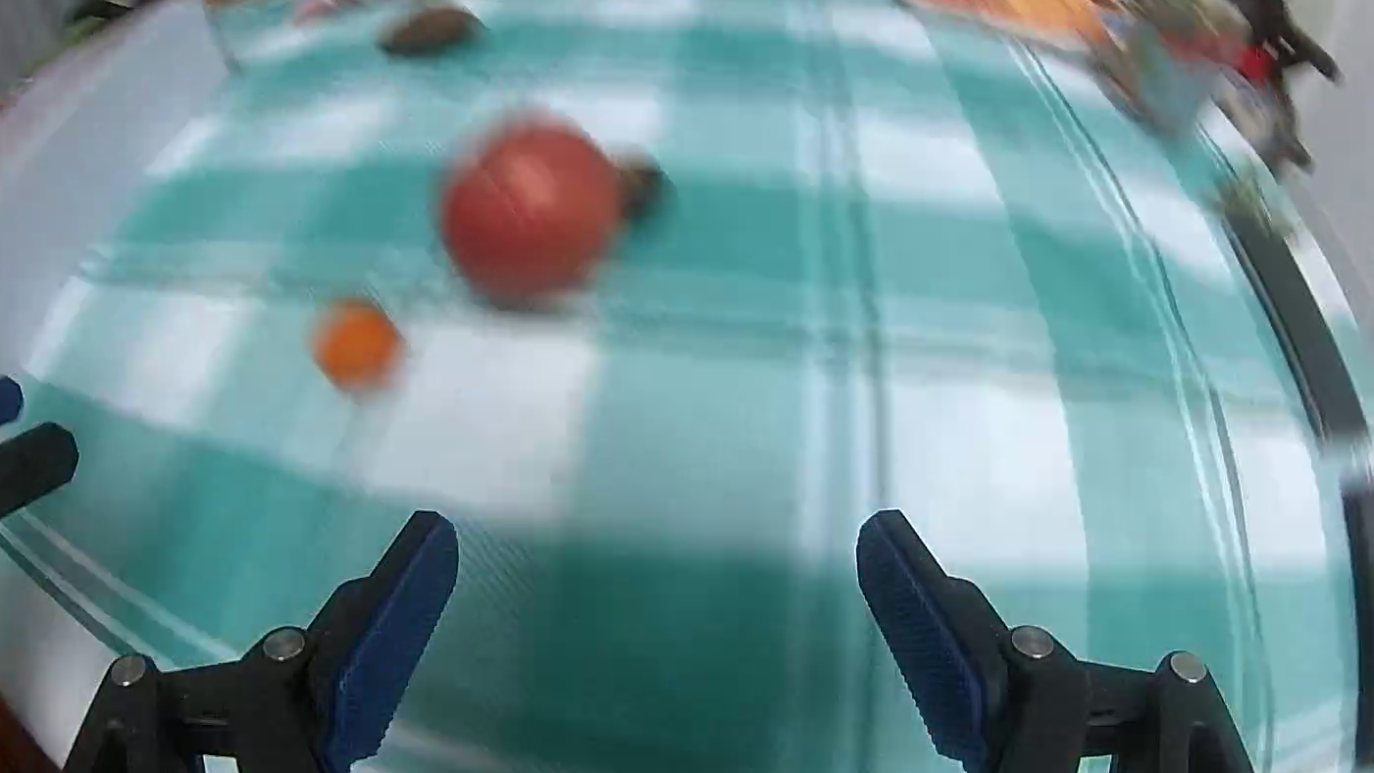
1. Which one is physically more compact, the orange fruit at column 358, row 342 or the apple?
the orange fruit
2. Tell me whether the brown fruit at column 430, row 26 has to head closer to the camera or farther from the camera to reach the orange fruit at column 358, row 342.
closer
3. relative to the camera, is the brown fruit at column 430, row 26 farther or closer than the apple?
farther
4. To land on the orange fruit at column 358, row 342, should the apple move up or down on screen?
down
